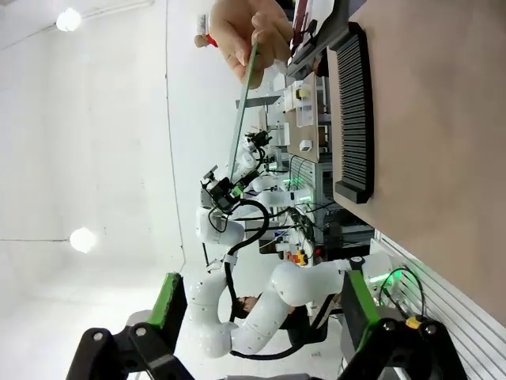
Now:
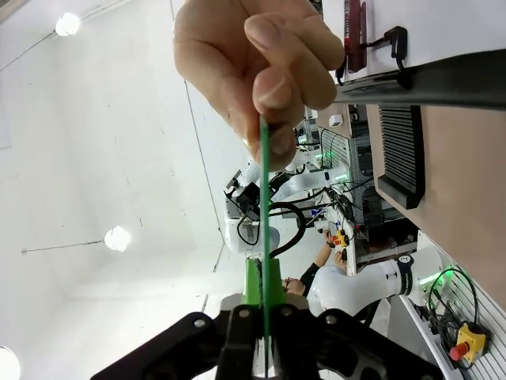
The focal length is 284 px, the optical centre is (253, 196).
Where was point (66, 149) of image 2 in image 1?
[43, 145]
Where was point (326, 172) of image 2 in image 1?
[291, 192]
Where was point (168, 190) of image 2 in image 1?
[136, 201]
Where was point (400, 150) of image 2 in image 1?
[355, 156]
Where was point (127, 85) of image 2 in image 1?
[112, 91]
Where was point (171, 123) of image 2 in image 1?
[148, 135]
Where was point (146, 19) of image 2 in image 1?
[141, 30]
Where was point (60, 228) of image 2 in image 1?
[26, 223]
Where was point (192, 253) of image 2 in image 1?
[152, 267]
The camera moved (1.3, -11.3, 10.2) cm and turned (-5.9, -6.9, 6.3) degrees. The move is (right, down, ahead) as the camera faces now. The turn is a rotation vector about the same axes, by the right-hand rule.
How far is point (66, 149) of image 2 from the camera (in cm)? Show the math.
In image 1: (43, 145)
Lens distortion: too large to triangulate
Depth by eye ≈ 457.6 cm
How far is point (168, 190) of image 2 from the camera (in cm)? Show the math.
In image 1: (136, 201)
Lens distortion: too large to triangulate
Depth by eye ≈ 491.9 cm
